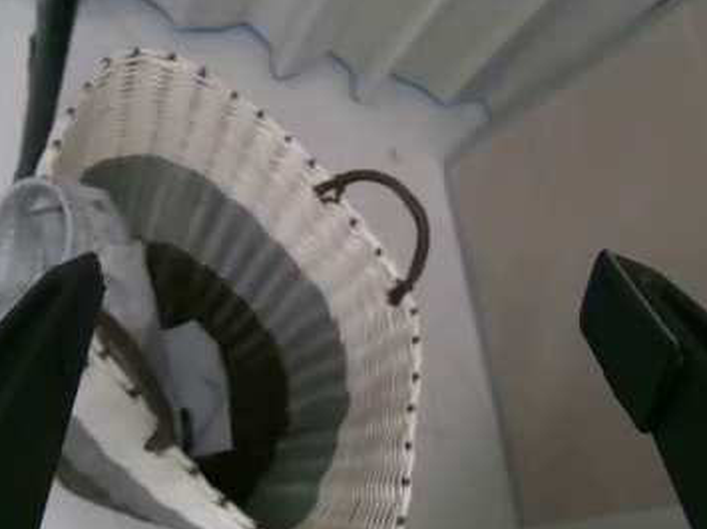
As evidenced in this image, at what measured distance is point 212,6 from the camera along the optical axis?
4.090ft

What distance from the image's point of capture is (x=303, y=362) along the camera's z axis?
33.45 inches

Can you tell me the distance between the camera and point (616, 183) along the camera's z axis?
3.797ft

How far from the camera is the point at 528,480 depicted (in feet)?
3.891

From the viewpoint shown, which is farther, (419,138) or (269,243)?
(419,138)

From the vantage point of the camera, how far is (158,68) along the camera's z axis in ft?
2.174

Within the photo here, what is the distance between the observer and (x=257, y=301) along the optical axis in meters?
0.878

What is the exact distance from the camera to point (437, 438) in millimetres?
1187

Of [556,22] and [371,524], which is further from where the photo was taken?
[556,22]

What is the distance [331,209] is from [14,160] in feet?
1.992

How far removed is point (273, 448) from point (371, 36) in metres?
0.887

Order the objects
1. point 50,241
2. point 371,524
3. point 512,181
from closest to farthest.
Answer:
point 50,241 < point 371,524 < point 512,181

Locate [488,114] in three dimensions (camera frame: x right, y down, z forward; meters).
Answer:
(0.331, -0.375, 1.652)

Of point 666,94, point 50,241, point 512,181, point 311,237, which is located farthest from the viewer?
point 512,181

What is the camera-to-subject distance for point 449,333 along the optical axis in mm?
1314

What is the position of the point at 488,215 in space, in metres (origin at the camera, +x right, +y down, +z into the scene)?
(0.277, -0.102, 1.377)

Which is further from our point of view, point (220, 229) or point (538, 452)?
point (538, 452)

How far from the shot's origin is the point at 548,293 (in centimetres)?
122.6

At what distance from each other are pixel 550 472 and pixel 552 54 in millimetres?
877

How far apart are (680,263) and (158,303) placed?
81.5 cm

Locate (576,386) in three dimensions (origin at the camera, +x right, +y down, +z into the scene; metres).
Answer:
(0.384, 0.213, 1.146)

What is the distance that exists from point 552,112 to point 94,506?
3.498ft

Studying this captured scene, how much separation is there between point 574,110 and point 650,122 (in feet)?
0.506
